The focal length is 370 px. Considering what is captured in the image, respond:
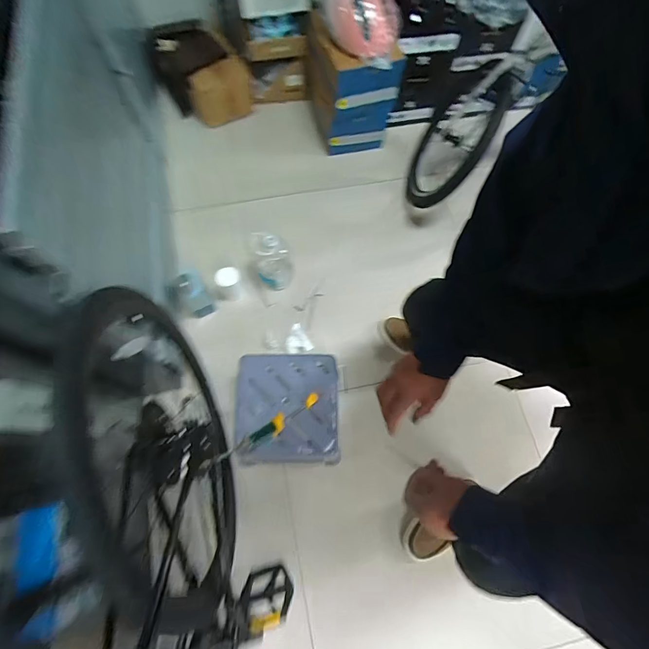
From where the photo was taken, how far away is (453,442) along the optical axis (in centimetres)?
118.7

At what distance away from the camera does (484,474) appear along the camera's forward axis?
1143 mm

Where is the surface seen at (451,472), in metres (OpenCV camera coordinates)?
(0.386, 0.451, 1.139)

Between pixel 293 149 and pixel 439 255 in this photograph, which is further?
pixel 293 149

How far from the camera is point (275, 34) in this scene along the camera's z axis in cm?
133.0

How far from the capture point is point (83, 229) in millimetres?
1026

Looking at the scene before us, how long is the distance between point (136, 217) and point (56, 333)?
22.60 inches

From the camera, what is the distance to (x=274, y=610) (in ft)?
1.992

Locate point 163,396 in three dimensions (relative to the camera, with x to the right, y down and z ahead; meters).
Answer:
(-0.475, 0.212, 1.106)

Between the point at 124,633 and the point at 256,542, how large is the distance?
20.50 inches

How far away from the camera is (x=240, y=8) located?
1.222 metres

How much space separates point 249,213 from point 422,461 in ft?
3.352

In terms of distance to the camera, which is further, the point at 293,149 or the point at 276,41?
the point at 293,149

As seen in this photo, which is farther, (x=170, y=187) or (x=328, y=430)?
(x=170, y=187)

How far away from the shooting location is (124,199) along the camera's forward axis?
42.15 inches

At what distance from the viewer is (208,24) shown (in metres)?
1.409

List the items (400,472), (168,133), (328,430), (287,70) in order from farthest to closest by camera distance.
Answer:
(287,70)
(168,133)
(400,472)
(328,430)

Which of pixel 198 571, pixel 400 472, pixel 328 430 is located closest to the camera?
pixel 198 571

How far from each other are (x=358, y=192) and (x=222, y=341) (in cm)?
75.7

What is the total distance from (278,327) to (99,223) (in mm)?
592

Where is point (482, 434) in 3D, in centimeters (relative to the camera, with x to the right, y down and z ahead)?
(50.9, 35.4, 120.6)

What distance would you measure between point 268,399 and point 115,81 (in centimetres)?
94.7

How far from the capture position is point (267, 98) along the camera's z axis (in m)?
1.515
